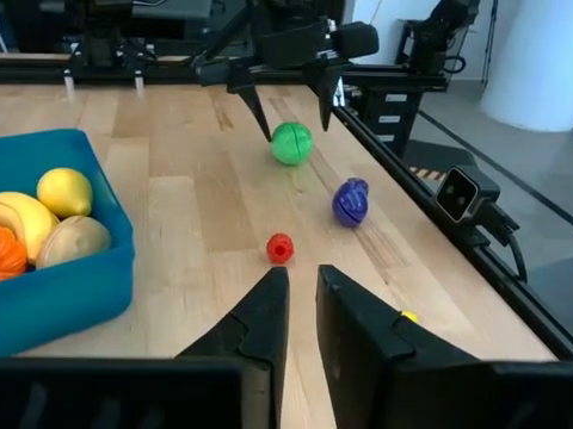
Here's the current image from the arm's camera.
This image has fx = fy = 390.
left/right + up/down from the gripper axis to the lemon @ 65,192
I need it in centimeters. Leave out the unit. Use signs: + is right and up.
[-18, -3]
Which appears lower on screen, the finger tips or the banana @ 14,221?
the finger tips
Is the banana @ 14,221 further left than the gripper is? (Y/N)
Y
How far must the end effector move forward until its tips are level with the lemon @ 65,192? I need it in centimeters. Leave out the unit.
21
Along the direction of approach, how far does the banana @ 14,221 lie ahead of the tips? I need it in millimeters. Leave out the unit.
173
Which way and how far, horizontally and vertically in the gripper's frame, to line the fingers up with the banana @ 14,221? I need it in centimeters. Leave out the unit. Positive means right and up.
[-20, -4]
